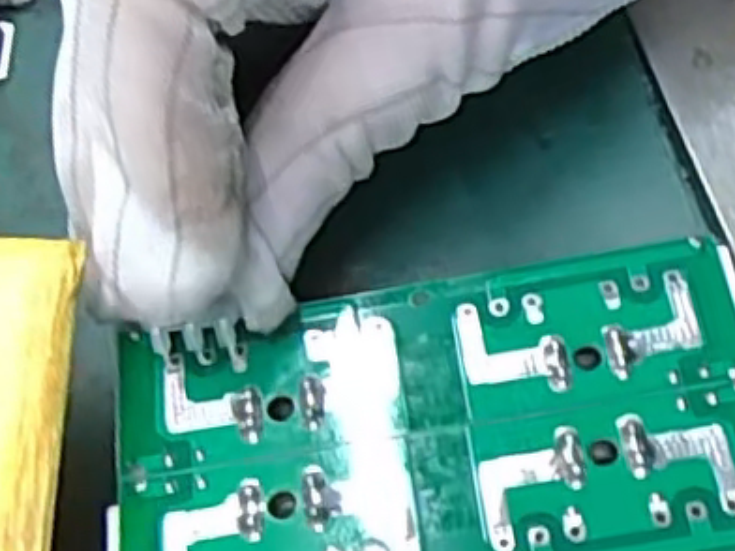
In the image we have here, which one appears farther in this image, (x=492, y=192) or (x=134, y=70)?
(x=492, y=192)

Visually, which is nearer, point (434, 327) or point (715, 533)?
point (715, 533)

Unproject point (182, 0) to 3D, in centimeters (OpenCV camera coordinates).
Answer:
(-2.5, -3.8, 15.2)

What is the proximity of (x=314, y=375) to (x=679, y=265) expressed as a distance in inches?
2.53

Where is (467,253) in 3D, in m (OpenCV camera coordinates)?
(0.019, -0.004, 0.203)

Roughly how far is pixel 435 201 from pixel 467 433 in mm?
52

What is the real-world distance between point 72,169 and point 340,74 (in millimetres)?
46

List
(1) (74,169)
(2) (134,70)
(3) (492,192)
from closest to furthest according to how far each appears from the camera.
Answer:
(2) (134,70), (1) (74,169), (3) (492,192)

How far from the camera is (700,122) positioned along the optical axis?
20.4cm

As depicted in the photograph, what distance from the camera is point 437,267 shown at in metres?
0.203

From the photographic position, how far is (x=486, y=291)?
18.3 centimetres

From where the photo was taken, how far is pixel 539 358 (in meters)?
0.176

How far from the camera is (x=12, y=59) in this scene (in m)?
0.234

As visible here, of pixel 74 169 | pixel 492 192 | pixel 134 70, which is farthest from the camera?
pixel 492 192

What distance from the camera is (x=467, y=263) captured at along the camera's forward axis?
0.204 meters

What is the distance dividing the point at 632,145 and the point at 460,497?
81 millimetres

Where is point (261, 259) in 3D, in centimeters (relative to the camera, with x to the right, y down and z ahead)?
(-1.7, -0.3, 17.7)

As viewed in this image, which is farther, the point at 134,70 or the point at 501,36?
the point at 501,36

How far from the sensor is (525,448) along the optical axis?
16.9cm

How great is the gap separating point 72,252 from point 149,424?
0.103 ft

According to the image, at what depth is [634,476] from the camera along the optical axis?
0.164 m

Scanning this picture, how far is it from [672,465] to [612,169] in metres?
0.064

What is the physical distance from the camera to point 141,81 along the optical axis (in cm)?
15.5
